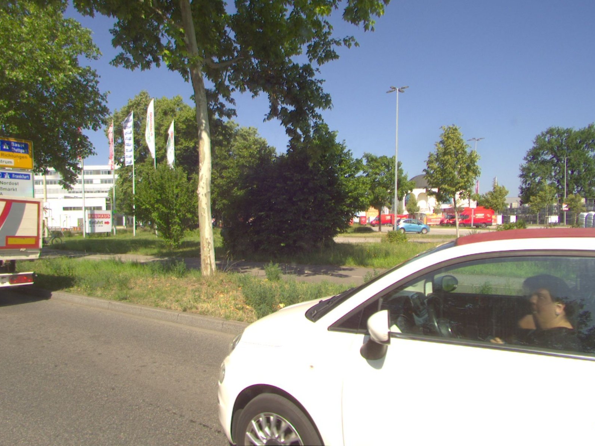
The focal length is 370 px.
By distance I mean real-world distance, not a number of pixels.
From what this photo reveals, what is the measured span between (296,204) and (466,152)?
1096 cm

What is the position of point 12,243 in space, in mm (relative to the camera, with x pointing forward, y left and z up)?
(7035, 5680, -394)

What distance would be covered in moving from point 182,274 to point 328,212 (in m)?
7.41

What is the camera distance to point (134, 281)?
938 centimetres

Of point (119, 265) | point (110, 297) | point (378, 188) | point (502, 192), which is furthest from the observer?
point (502, 192)

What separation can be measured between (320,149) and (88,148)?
11369mm

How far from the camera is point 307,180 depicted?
572 inches

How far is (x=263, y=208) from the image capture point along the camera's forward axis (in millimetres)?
15609

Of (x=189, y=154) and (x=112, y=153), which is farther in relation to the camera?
(x=189, y=154)

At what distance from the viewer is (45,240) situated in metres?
7.51

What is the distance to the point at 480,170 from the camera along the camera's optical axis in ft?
64.1

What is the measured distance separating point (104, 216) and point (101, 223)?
0.67m

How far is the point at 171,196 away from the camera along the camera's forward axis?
788 inches

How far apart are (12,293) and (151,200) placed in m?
11.7

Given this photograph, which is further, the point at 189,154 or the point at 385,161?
the point at 189,154

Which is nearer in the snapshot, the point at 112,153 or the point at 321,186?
the point at 321,186

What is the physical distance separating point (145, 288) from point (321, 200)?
27.8 ft

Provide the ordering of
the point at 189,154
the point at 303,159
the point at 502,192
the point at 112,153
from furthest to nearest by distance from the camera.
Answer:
the point at 189,154
the point at 502,192
the point at 112,153
the point at 303,159

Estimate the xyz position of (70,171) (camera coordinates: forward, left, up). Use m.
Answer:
(18.43, 11.77, 2.55)

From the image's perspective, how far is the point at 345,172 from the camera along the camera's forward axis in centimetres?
1570

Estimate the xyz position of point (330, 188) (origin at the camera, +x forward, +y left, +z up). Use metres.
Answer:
(15.13, -1.37, 1.36)

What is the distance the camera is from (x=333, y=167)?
15171mm

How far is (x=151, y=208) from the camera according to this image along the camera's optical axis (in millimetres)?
20150
